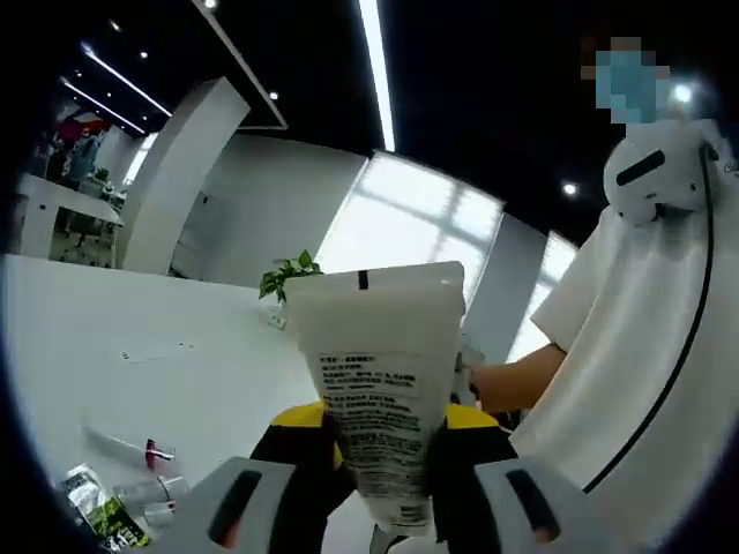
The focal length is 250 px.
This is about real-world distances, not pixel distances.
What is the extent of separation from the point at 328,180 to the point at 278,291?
2.025 metres

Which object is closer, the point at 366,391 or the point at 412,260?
the point at 366,391

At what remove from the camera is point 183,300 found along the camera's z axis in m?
0.736

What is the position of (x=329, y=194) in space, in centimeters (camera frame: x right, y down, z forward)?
(-58.8, -113.4, 262.2)

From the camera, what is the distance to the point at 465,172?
260.2 cm

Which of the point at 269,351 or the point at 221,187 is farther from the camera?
the point at 221,187

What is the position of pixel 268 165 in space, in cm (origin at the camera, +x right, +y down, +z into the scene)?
(-148.4, -168.1, 266.9)

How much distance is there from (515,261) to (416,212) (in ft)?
4.232

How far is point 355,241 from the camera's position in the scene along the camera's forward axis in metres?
2.603

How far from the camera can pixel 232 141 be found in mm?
2720

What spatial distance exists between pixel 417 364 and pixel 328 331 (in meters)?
0.028

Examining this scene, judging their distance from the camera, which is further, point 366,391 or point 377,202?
point 377,202

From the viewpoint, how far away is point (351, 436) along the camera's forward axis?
8.6 cm

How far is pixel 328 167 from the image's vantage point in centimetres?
264.3

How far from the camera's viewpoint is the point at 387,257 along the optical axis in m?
2.578

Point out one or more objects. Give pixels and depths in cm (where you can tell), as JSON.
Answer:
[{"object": "forearm", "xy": [509, 391]}, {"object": "white shirt", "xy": [624, 381]}, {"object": "red-banded bottle", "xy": [125, 444]}, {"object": "white squeeze tube", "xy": [377, 346], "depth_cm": 6.9}, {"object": "white table", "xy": [104, 346]}, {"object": "potted plant", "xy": [286, 274]}]

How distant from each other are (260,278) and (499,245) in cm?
279.5

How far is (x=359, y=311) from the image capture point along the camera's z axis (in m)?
0.066
